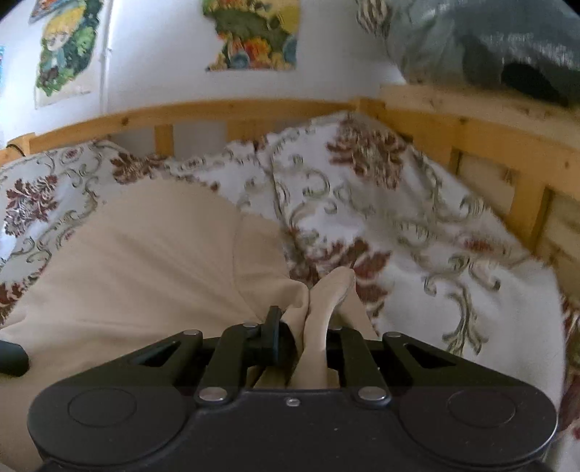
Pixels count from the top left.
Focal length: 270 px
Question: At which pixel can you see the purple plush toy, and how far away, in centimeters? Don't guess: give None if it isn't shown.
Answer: None

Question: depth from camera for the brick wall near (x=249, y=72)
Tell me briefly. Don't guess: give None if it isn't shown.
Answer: None

Question: Measure how far the white wall near (x=156, y=54) and the spot at pixel (x=315, y=50) are from each other. Tell me briefly. Don't guess: give None if it isn't shown.
Answer: roughly 44.1 cm

